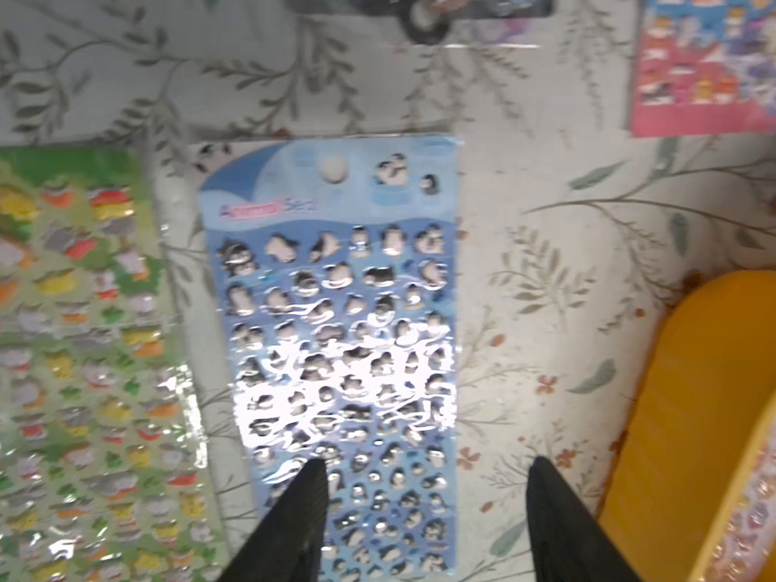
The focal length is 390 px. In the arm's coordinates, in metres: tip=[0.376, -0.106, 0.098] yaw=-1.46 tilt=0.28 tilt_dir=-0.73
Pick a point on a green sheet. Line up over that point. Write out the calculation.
Green sheet: pixel (19, 361)
Going straight down, the gripper lands at: (386, 327)
Offset right in the picture ≈ -0.137 m
Offset up in the picture ≈ 0.000 m
Picture right, in the arm's axes = (cos(yaw), sin(yaw)) = (cos(-1.46), sin(-1.46)) = (0.111, -0.994)
Picture up, in the arm's axes = (-sin(yaw), cos(yaw)) = (0.994, 0.111)
Move = offset right * picture right + offset up * picture up = -0.137 * (0.111, -0.994) + 0.000 * (0.994, 0.111) = (-0.015, 0.136) m
New position = tip + move = (0.376, -0.106) + (-0.015, 0.136) = (0.361, 0.030) m
Length of the move = sqrt((-0.015)^2 + 0.136^2) = 0.137 m
Lined up already (within 0.02 m)? 0.137 >= 0.02, so no
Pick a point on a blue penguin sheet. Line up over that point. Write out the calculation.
Blue penguin sheet: pixel (344, 302)
Going straight down, the gripper lands at: (386, 327)
Offset right in the picture ≈ -0.017 m
Offset up in the picture ≈ 0.013 m
Picture right, in the arm's axes = (cos(yaw), sin(yaw)) = (cos(-1.46), sin(-1.46)) = (0.111, -0.994)
Picture up, in the arm's axes = (-sin(yaw), cos(yaw)) = (0.994, 0.111)
Move = offset right * picture right + offset up * picture up = -0.017 * (0.111, -0.994) + 0.013 * (0.994, 0.111) = (0.011, 0.018) m
New position = tip + move = (0.376, -0.106) + (0.011, 0.018) = (0.387, -0.088) m
Length of the move = sqrt(0.011^2 + 0.018^2) = 0.021 m
Lined up already (within 0.02 m)? 0.021 >= 0.02, so no
